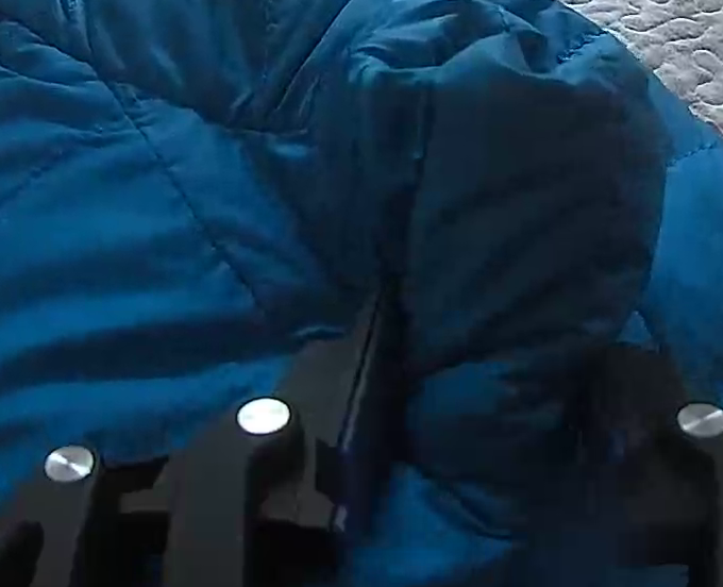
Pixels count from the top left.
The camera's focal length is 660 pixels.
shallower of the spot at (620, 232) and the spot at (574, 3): The spot at (620, 232).
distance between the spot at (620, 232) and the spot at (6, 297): 12.0cm.
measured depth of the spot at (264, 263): 13.2cm.
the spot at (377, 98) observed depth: 10.1cm.
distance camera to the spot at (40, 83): 15.1cm.
